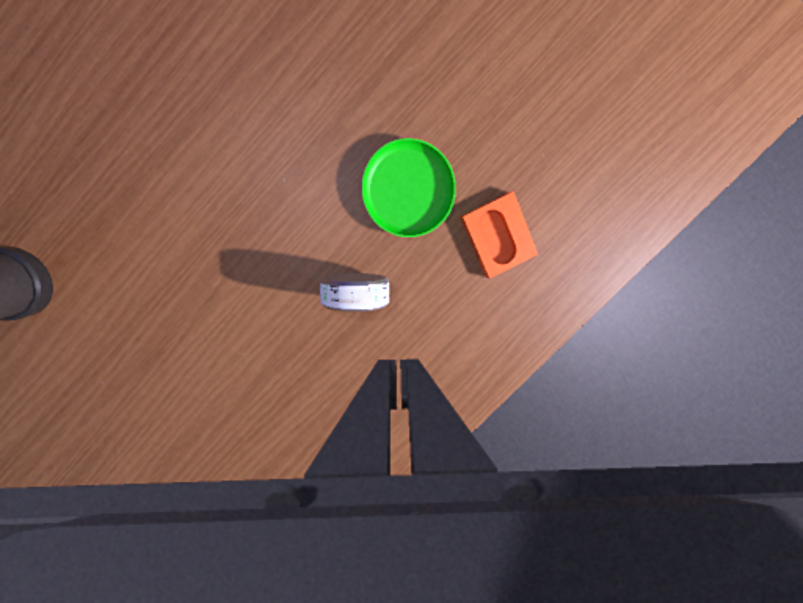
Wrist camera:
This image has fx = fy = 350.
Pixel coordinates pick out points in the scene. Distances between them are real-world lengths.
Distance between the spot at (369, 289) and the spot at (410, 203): 13.8 cm
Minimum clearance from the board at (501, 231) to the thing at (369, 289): 12.6 cm
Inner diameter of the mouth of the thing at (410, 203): 11.5 cm
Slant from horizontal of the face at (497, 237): 1°
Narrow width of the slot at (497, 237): 3.7 cm
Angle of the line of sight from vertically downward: 13°
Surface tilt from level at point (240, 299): 0°
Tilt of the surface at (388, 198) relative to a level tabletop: 0°
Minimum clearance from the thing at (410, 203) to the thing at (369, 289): 5.5 cm
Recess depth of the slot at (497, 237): 1.2 cm
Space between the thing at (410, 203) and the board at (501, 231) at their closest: 1.9 cm
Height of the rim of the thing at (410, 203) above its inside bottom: 1.4 cm
